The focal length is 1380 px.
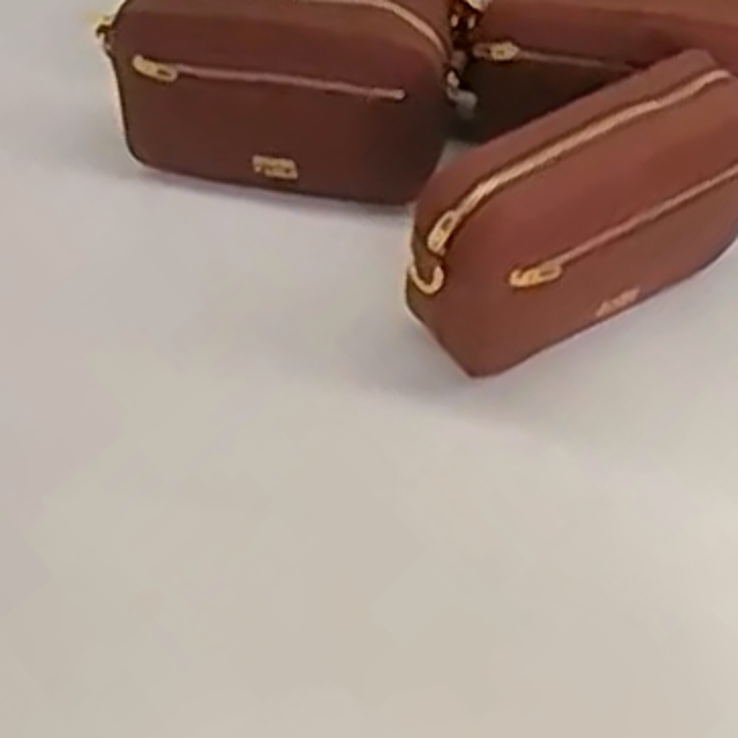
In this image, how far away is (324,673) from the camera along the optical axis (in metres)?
0.735

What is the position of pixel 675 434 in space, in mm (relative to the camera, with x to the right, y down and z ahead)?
(158, 32, 741)

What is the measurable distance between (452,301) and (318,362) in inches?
4.51

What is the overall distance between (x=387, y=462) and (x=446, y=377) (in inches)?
2.25

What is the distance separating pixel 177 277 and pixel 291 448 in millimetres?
119

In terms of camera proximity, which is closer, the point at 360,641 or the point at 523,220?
the point at 523,220

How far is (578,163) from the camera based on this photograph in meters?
0.671

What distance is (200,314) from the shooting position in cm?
78.3

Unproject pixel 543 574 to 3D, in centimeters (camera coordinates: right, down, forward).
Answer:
(8.9, 10.5, 74.1)

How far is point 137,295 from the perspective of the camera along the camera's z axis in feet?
2.583

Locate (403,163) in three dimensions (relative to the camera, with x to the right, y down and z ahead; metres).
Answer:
(0.020, -0.119, 0.798)

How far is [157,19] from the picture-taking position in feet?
2.493

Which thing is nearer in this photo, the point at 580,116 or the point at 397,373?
the point at 580,116

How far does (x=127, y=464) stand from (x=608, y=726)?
27.8 centimetres

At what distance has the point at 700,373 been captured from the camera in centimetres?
74.6

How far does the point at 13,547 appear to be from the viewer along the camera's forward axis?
0.730 metres

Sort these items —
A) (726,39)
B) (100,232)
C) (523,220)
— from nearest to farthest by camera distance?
(523,220)
(726,39)
(100,232)

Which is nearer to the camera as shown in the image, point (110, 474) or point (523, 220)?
point (523, 220)

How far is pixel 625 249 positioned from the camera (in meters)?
0.698

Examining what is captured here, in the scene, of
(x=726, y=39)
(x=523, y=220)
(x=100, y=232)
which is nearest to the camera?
(x=523, y=220)

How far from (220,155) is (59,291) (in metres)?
0.123

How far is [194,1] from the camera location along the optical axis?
29.89 inches

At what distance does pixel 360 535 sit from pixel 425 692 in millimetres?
86
